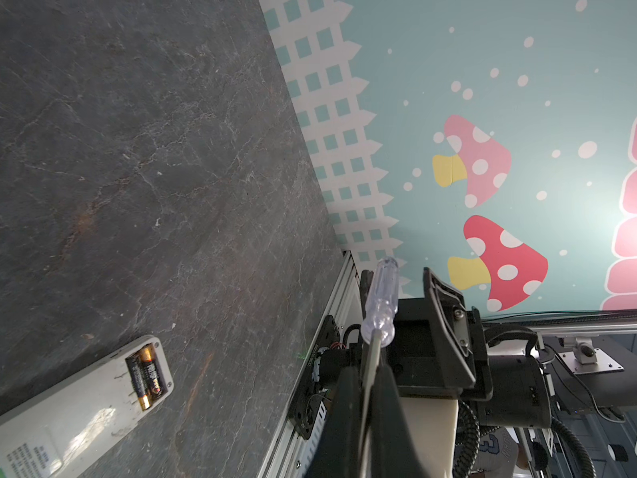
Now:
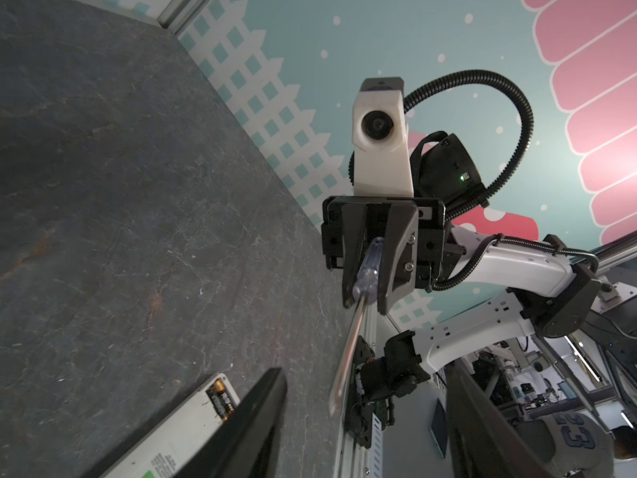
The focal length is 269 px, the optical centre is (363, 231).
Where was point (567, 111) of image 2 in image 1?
[636, 162]
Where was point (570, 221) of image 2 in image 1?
[582, 276]
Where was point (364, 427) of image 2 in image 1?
[308, 417]
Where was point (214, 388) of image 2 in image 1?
[138, 356]
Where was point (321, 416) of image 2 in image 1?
[266, 399]
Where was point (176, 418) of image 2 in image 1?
[68, 393]
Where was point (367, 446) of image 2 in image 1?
[306, 436]
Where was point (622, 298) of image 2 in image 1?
[599, 367]
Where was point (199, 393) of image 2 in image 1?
[114, 360]
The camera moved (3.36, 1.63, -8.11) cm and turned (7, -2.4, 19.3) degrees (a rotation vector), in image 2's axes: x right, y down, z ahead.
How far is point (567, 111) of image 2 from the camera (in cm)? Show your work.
Same point in image 1: (636, 162)
Lens distortion: small, but non-square pixels can throw off triangulation
Depth by eye ≈ 60.1 cm
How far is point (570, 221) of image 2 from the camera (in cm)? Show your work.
Same point in image 1: (582, 276)
Lens distortion: small
With the camera's turn undone = (582, 276) rotated by (-7, 2.4, -19.3) degrees = (612, 231)
Disparity in x = 612 - 570 = 42 px
Pixels from centre = 612 - 363 = 249 px
Depth = (focal length · move right - pixels from centre · move ahead) / disparity = (269 · 3.36 - 249 · (-8.11)) / 42 = (903.84 - (-2019.39)) / 42 = 2923.23 / 42 = 69.6 cm
